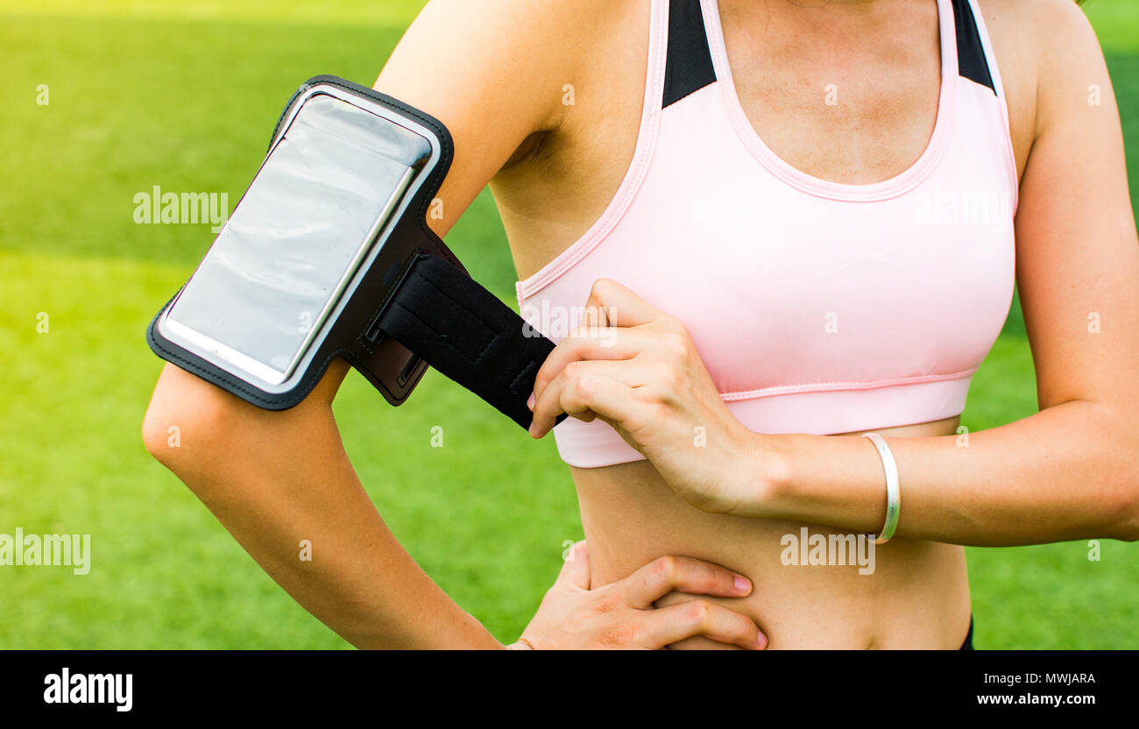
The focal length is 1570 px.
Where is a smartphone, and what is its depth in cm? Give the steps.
Pixel: (299, 237)
Edge pixels: (216, 363), (383, 107)
Size in the image = √((383 - 216)² + (363 - 107)²) = 306 px
True size ≈ 15.2 cm
Depth = focal length × true size / size in the image = 1570 × 15.2 / 306 = 78.0 cm
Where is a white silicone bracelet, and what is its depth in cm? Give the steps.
Pixel: (889, 488)
Edge pixels: (880, 435), (888, 540)
Size in the image = √((888 - 880)² + (540 - 435)²) = 105 px
True size ≈ 5.8 cm
Depth = focal length × true size / size in the image = 1570 × 5.8 / 105 = 86.7 cm
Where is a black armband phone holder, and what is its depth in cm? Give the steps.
Pixel: (345, 266)
Edge pixels: (229, 219), (547, 352)
Size in the image = √((547 - 229)² + (352 - 219)²) = 345 px
True size ≈ 17.3 cm
Depth = focal length × true size / size in the image = 1570 × 17.3 / 345 = 78.7 cm
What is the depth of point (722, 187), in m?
0.84
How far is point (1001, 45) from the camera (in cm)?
93.2
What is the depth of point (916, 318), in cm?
88.5
